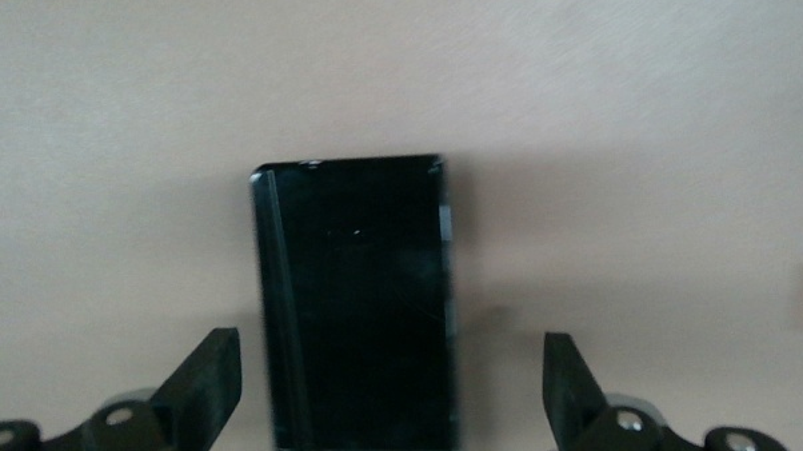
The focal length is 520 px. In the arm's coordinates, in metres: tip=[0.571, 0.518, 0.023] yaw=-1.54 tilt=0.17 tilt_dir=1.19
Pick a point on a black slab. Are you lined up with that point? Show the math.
Black slab: at (356, 307)
Spot straight below the gripper: (402, 329)
Offset right in the picture ≈ -0.016 m
Offset up in the picture ≈ 0.006 m
Picture right, in the arm's axes = (cos(yaw), sin(yaw)) = (cos(-1.54), sin(-1.54)) = (0.031, -1.000)
Picture up, in the arm's axes = (-sin(yaw), cos(yaw)) = (1.000, 0.031)
Move = offset right × picture right + offset up × picture up = -0.016 × (0.031, -1.000) + 0.006 × (1.000, 0.031) = (0.006, 0.016) m
Goal = tip + move = (0.571, 0.518) + (0.006, 0.016) = (0.577, 0.534) m
Distance to move = √(0.006² + 0.016²) = 0.017 m
Lined up (within 0.02 m)? 0.017 < 0.02, so yes
